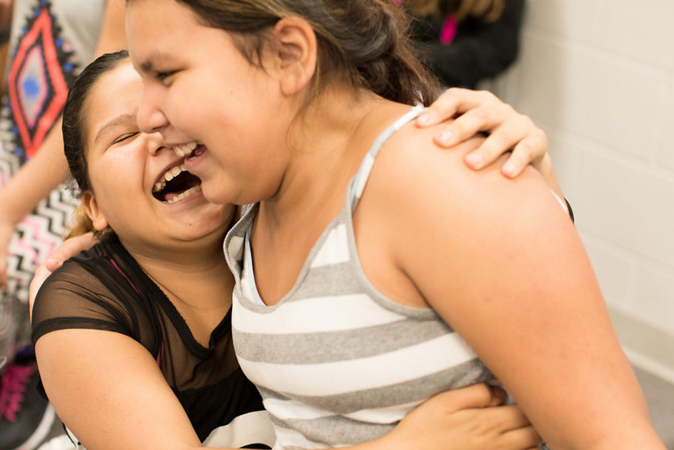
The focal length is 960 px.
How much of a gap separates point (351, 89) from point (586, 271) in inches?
12.5

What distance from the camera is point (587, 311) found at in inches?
32.0

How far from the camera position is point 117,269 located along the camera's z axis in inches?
44.8

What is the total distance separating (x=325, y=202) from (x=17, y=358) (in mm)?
1470

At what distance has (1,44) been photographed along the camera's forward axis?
2122 millimetres

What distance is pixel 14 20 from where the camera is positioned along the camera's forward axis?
6.56ft

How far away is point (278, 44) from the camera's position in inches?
34.9

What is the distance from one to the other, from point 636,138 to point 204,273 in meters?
1.43

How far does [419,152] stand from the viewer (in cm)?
86

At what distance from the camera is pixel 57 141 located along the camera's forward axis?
5.99 feet

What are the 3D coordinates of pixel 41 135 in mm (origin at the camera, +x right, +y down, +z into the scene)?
(-601, -181, 1928)

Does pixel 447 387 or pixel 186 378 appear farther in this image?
pixel 186 378

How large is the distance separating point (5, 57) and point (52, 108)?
5.12 feet

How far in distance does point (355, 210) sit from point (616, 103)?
1577 mm

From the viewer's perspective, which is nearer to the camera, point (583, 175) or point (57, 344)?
point (57, 344)

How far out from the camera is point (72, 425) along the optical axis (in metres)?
1.02

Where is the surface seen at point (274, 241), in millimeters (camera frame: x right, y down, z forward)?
(-67, 18, 1035)

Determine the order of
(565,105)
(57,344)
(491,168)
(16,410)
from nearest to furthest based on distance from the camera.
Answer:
(491,168), (57,344), (16,410), (565,105)

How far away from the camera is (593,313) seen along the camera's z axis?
2.68 feet

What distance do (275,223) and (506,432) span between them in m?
0.32

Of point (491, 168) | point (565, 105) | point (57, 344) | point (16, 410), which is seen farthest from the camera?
point (565, 105)

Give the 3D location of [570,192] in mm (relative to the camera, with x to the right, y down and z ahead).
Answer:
(600, -84, 2492)
